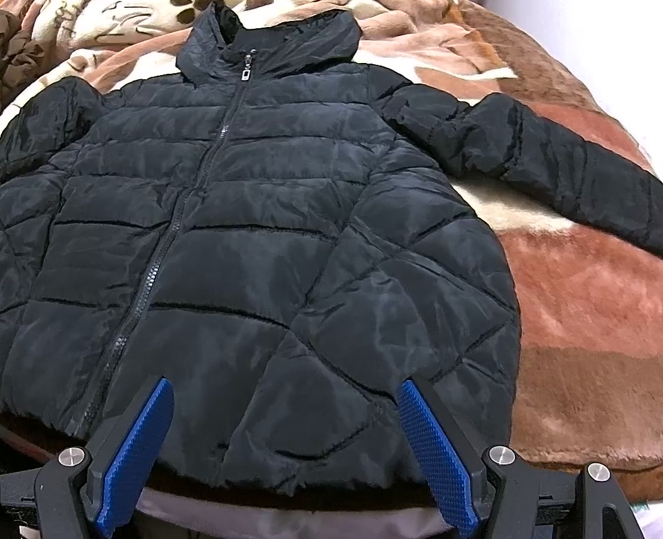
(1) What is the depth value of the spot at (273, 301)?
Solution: Around 9.2 inches.
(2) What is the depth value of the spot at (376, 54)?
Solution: Around 24.6 inches.
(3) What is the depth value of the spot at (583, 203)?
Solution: Around 12.8 inches.
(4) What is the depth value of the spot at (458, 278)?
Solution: Around 8.4 inches.
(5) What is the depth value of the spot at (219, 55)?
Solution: Around 19.3 inches.
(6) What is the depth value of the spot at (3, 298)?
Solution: Around 8.6 inches.
